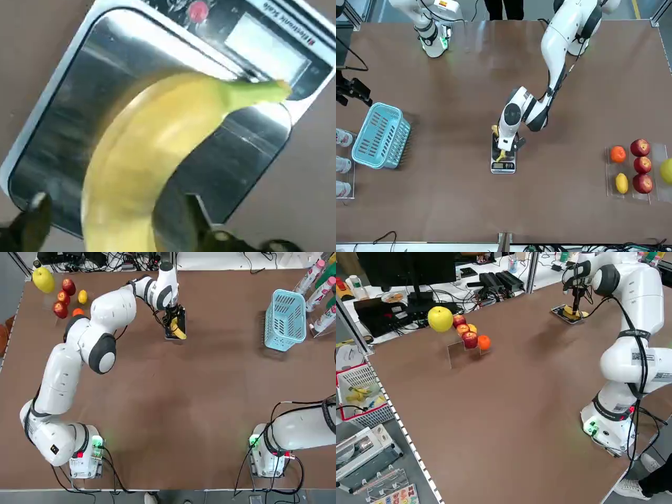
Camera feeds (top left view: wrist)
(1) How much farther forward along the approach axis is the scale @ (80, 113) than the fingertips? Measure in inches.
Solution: Approx. 1 in.
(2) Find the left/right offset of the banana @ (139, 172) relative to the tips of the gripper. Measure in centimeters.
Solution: 1 cm to the right.
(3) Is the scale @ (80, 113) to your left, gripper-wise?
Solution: Yes.
